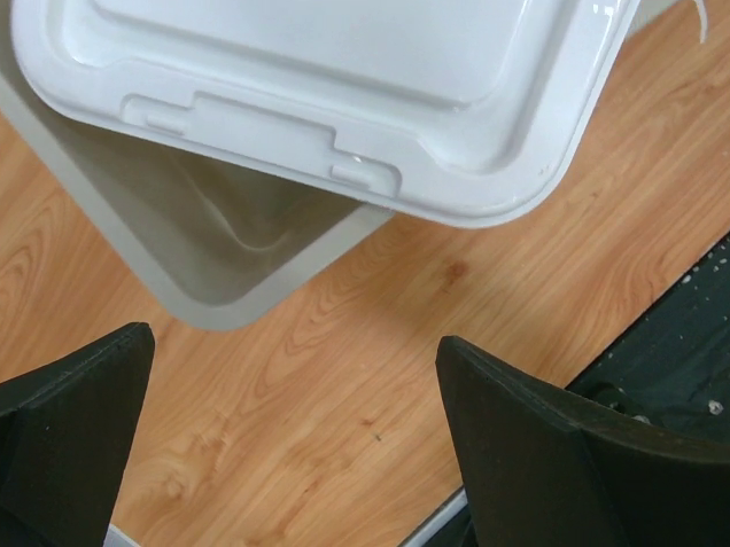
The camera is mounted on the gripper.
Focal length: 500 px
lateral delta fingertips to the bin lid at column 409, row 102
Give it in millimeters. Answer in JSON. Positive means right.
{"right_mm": 40}
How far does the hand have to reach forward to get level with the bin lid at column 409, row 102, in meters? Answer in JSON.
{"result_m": 0.08}
